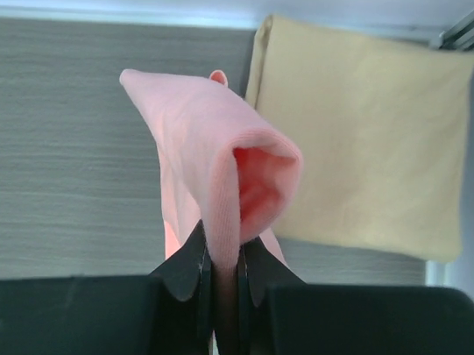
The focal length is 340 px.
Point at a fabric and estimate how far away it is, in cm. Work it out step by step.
Position in the image: (373, 110)
Edge pixels: (342, 245), (374, 37)
Apparent size = √((374 - 342)² + (245 - 37)²) = 210 px
Actual size ≈ 23.1 cm
Depth = focal length · actual size / apparent size = 340 · 23.1 / 210 = 37.4 cm
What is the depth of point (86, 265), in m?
0.38
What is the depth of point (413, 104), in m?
0.37
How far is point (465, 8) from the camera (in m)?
0.36
